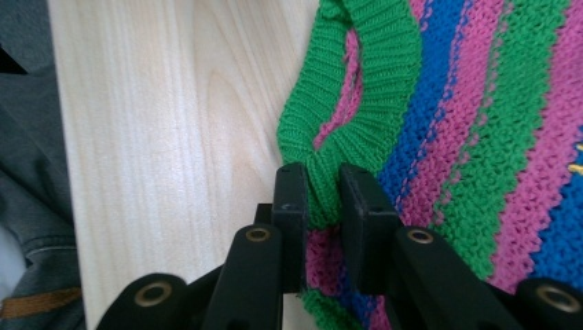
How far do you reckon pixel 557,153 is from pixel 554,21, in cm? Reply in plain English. The 3D distance between pixel 557,153 and pixel 554,21 comes to 4.5 cm.
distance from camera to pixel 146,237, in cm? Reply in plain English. Measured from the camera, pixel 146,237 is 11.7 cm away.
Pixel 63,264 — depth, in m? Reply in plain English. The distance from the camera to pixel 63,264 is 0.200 m.
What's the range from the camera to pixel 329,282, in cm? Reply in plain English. In camera coordinates, pixel 329,282 has a depth of 8.9 cm.
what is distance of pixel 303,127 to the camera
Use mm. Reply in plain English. In camera coordinates, pixel 303,127 has a depth of 105 mm.
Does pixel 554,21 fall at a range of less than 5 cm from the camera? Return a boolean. false
